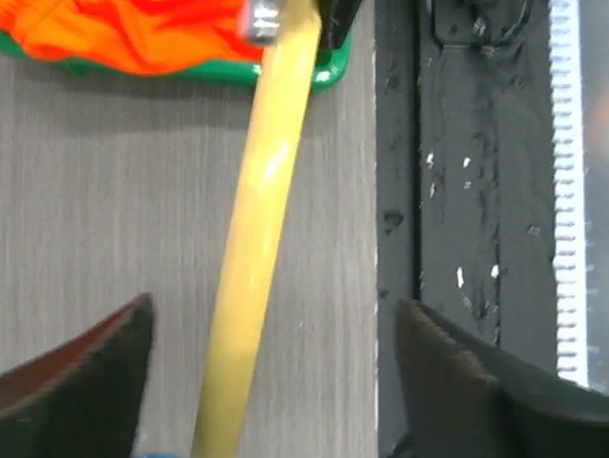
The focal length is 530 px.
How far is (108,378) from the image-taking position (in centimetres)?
10.4

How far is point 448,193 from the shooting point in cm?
41.6

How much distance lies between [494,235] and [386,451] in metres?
0.19

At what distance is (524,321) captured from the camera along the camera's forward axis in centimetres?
40.4

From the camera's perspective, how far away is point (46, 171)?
15.99 inches

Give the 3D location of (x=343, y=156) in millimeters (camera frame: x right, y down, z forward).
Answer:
(30, -56, 417)

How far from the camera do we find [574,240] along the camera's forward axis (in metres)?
0.41

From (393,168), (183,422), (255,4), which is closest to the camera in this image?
(255,4)

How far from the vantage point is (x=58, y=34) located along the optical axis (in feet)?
1.05

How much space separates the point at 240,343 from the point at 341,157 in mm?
314

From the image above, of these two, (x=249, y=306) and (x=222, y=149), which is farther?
(x=222, y=149)

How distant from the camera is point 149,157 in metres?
0.41

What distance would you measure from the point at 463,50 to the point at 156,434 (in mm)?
379

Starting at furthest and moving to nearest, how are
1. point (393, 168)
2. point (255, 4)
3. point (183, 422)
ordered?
point (393, 168)
point (183, 422)
point (255, 4)

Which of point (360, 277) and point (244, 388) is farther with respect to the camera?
point (360, 277)

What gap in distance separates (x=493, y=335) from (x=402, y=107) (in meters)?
0.19

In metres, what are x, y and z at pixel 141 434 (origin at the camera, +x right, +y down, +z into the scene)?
(-0.122, 0.153, 0.388)

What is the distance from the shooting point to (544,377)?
8.7 cm

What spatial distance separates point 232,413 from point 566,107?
1.323 feet

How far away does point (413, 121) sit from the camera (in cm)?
43.4

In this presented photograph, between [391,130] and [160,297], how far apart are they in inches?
8.88

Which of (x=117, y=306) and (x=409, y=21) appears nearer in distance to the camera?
(x=117, y=306)

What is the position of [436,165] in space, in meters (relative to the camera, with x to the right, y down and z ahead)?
(0.103, -0.049, 0.418)
